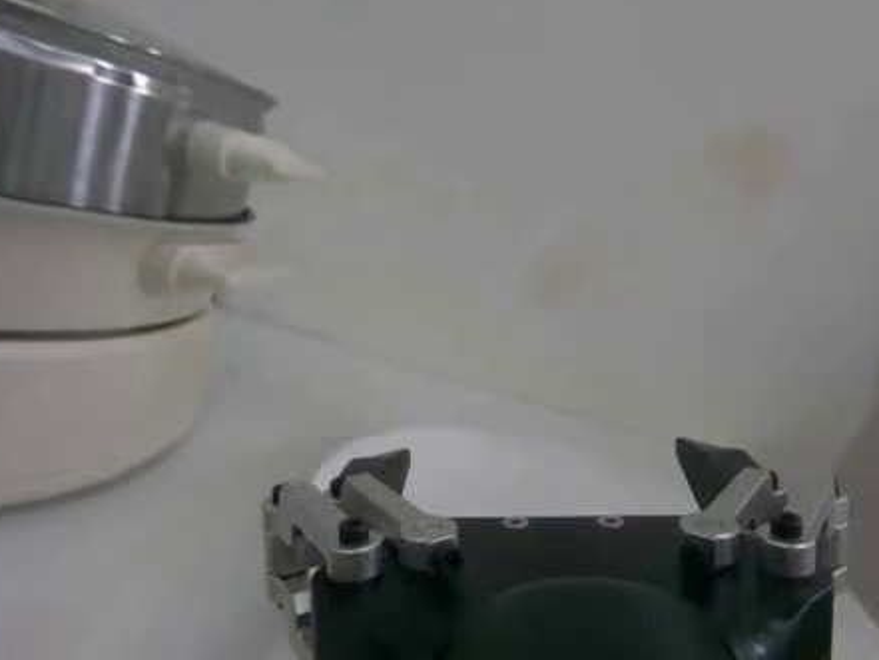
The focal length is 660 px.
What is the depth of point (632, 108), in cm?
69.8
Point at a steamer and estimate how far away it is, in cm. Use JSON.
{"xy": [24, 375], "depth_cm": 28.2}
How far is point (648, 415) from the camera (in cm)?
74.4
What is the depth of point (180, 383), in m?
0.371
